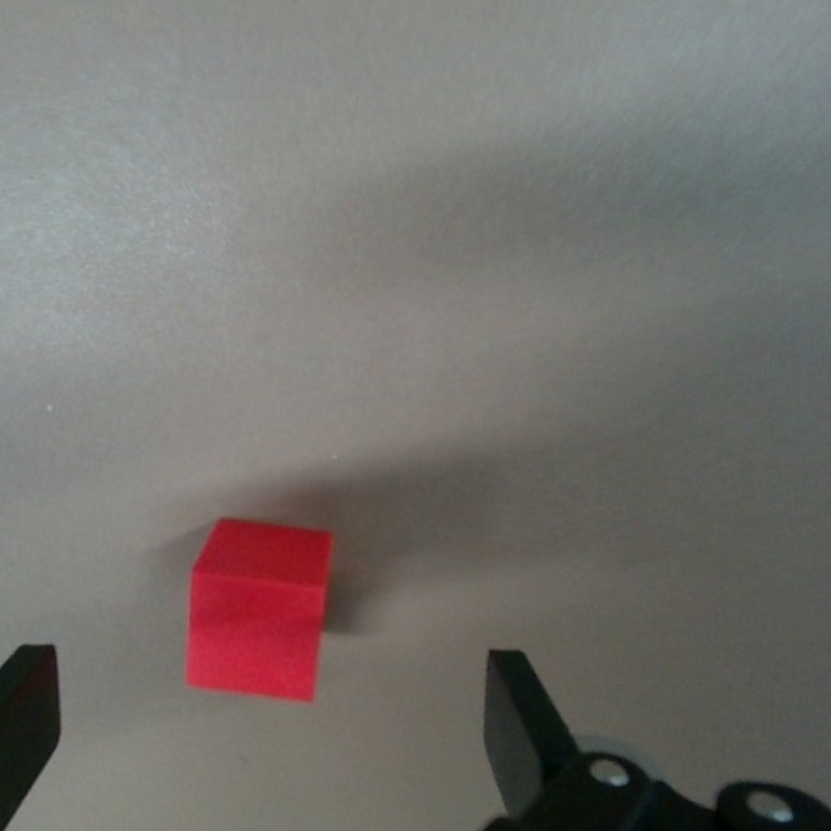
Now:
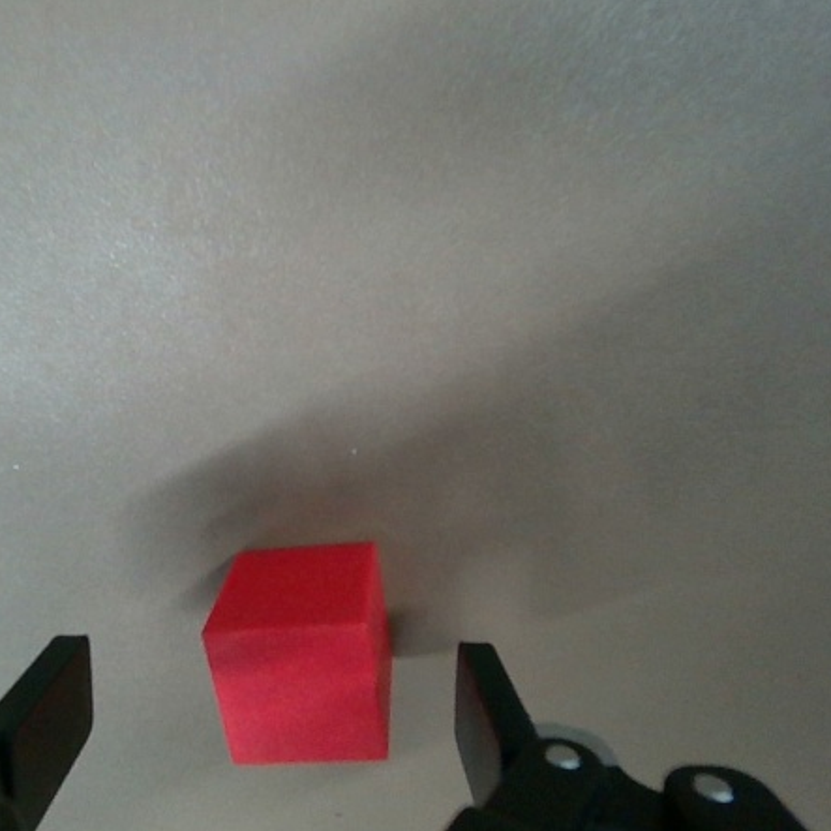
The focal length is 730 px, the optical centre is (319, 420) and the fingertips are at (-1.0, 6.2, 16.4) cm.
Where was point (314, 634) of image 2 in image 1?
[276, 590]
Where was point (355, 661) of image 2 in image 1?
[308, 617]
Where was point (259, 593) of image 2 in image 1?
[235, 552]
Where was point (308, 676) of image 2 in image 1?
[267, 623]
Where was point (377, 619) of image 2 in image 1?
[326, 587]
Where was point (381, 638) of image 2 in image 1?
[324, 608]
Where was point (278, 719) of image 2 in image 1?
[234, 654]
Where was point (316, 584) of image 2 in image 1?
[283, 553]
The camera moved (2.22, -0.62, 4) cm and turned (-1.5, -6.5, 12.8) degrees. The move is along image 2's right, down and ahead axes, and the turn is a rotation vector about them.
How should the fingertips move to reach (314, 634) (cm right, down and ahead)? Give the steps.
In image 1: (276, 590)
Lens distortion: small
With the camera's turn undone = (276, 590) rotated by (1.5, 6.5, -12.8) degrees = (395, 567)
Disparity in x = 395 − 314 = 81 px
Pixels from centre = 395 − 319 = 76 px
Depth = (focal length × move right − pixels from centre × move ahead) ÷ disparity = (730 × 2.22 − 76 × 4) ÷ 81 = (1620.6 − 304) ÷ 81 = 1316.6 ÷ 81 = 16.3 cm
Right of the camera = (x − centre x) × depth ÷ focal length = (314 − 319) × 16.3 ÷ 730 = -0.1 cm
Down from the camera = (y − centre y) × depth ÷ focal length = (634 − 420) × 16.3 ÷ 730 = 4.8 cm
From the fingertips = (right, down, depth) − fingertips = (-0.1, 4.8, 16.3) − (-1.0, 6.2, 16.4) = (0.9, -1.4, -0.1) cm
Between the fingers? maybe
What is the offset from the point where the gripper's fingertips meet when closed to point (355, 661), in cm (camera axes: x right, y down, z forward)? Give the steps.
In image 1: (308, 617)
Lens distortion: small
With the camera's turn undone = (308, 617) rotated by (1.5, 6.5, -12.8) degrees = (432, 587)
Disparity in x = 432 − 355 = 77 px
Pixels from centre = 432 − 319 = 113 px
Depth = (focal length × move right − pixels from centre × move ahead) ÷ disparity = (730 × 2.22 − 113 × 4) ÷ 77 = (1620.6 − 452) ÷ 77 = 1168.6 ÷ 77 = 15.2 cm
Right of the camera = (x − centre x) × depth ÷ focal length = (355 − 319) × 15.2 ÷ 730 = 0.7 cm
Down from the camera = (y − centre y) × depth ÷ focal length = (661 − 420) × 15.2 ÷ 730 = 5.0 cm
From the fingertips = (right, down, depth) − fingertips = (0.7, 5.0, 15.2) − (-1.0, 6.2, 16.4) = (1.7, -1.2, -1.2) cm
Between the fingers? maybe
